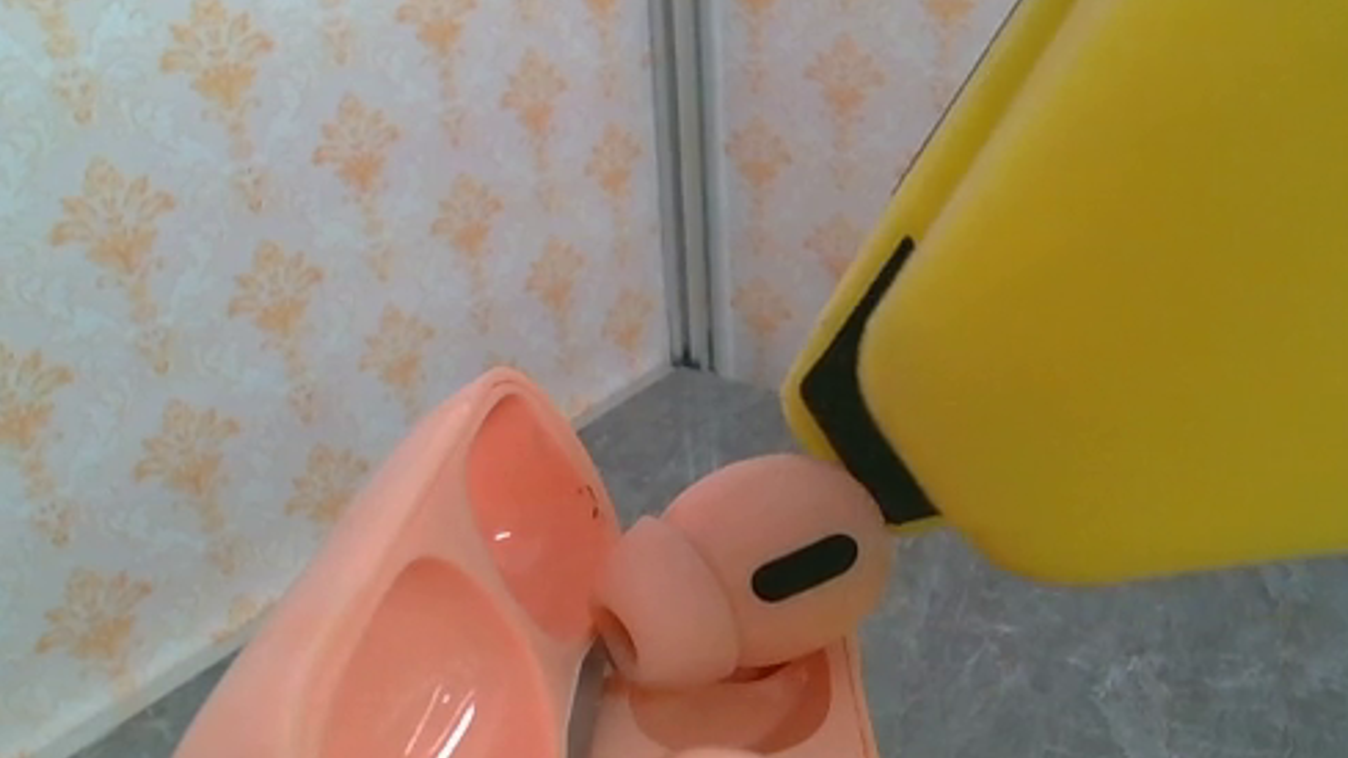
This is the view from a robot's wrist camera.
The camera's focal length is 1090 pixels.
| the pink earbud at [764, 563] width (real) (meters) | 0.015 |
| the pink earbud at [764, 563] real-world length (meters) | 0.023 |
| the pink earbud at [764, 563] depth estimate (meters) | 0.078 |
